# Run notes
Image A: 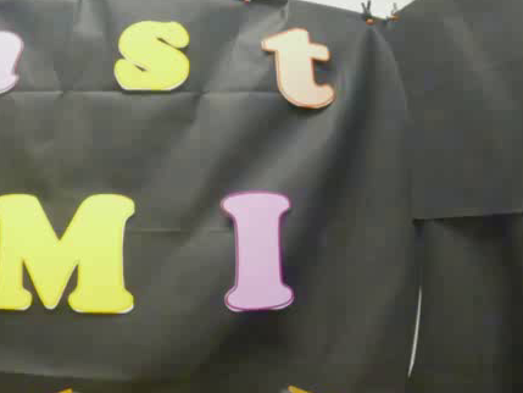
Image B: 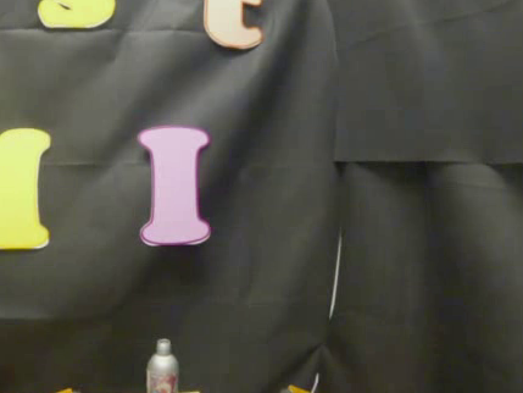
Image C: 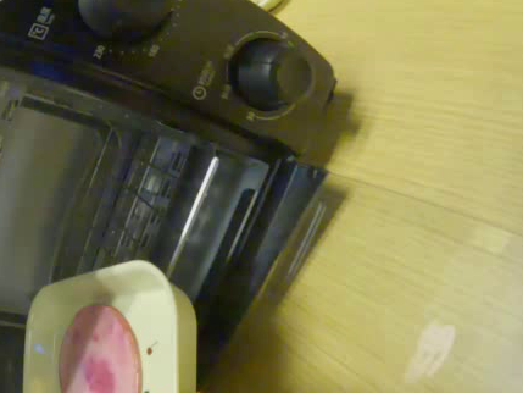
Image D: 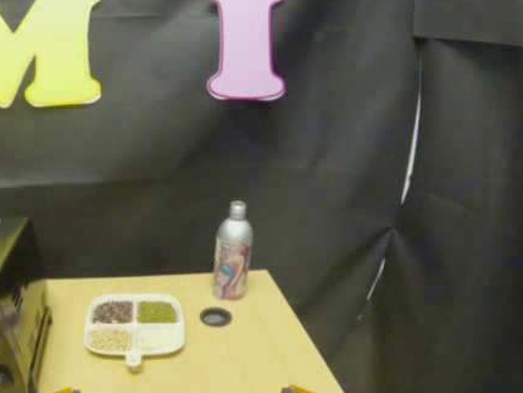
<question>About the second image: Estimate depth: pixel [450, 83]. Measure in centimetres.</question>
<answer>73.1</answer>
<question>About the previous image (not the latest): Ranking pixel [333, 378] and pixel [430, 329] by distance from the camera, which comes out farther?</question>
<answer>pixel [333, 378]</answer>
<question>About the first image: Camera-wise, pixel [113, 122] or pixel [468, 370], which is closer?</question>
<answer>pixel [468, 370]</answer>
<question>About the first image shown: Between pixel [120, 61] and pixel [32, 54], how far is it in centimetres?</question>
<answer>24.7</answer>
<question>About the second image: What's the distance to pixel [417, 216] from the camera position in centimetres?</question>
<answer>80.2</answer>
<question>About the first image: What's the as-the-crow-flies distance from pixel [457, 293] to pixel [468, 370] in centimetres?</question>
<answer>20.2</answer>
